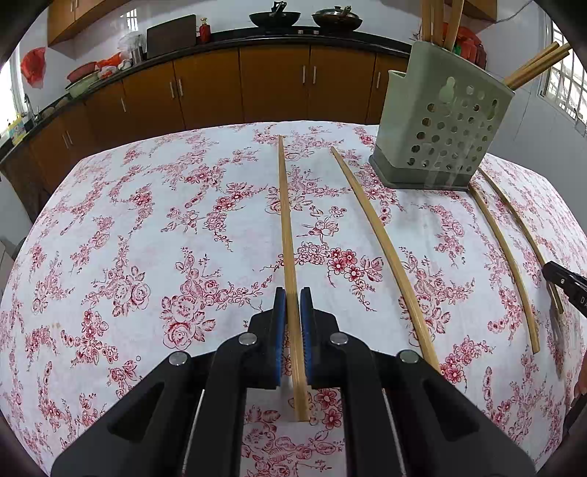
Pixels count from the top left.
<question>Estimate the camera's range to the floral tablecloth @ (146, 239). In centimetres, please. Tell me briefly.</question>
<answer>The estimated depth of the floral tablecloth @ (146, 239) from the camera is 15.3 cm.</answer>
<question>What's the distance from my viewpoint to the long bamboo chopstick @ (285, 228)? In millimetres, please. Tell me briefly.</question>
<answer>Looking through the camera, the long bamboo chopstick @ (285, 228) is about 161 mm away.</answer>
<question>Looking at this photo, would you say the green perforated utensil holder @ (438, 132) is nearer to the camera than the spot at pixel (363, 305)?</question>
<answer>no</answer>
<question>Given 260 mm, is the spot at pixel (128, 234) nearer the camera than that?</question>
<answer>yes</answer>
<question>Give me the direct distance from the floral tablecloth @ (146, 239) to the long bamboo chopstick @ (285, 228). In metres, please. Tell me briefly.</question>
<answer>The distance separating the floral tablecloth @ (146, 239) and the long bamboo chopstick @ (285, 228) is roughly 0.112 m.</answer>
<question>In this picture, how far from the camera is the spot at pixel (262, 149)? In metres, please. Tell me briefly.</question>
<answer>The distance between the lens and the spot at pixel (262, 149) is 0.229 m.</answer>
